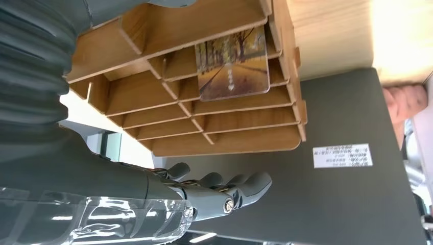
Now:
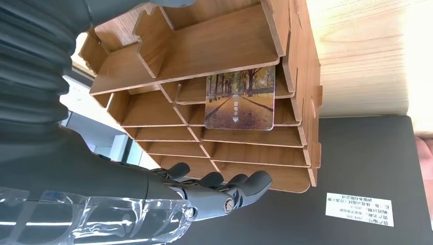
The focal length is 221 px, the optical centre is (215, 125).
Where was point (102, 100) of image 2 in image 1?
[81, 90]
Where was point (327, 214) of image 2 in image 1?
[315, 166]
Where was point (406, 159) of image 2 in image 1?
[376, 106]
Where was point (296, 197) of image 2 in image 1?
[286, 157]
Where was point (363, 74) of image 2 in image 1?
[333, 32]
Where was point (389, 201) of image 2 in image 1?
[367, 145]
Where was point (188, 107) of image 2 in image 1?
[176, 84]
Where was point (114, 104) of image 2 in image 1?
[94, 94]
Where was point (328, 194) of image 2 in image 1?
[314, 149]
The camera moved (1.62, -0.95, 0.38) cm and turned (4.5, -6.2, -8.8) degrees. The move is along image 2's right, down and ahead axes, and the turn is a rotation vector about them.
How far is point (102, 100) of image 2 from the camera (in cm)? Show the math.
Same point in image 1: (81, 90)
Lens distortion: small
With the camera's turn undone = (81, 90) rotated by (-4.5, 6.2, 8.8) degrees = (118, 92)
Parallax in x = 118 - 102 = 16 px
Pixels from centre = 118 - 215 = -97 px
Depth = (focal length * move right - pixels from centre * move ahead) / parallax = (221 * 1.62 - (-97) * 0.38) / 16 = (358.02 - (-36.86)) / 16 = 394.88 / 16 = 24.7 cm
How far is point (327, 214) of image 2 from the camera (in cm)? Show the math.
Same point in image 1: (315, 166)
Lens distortion: small
With the camera's turn undone = (315, 166) rotated by (-4.5, 6.2, 8.8) degrees = (338, 205)
Parallax in x = 338 - 327 = 11 px
Pixels from centre = 338 - 215 = 123 px
Depth = (focal length * move right - pixels from centre * move ahead) / parallax = (221 * 1.62 - 123 * 0.38) / 11 = (358.02 - 46.74) / 11 = 311.28 / 11 = 28.3 cm
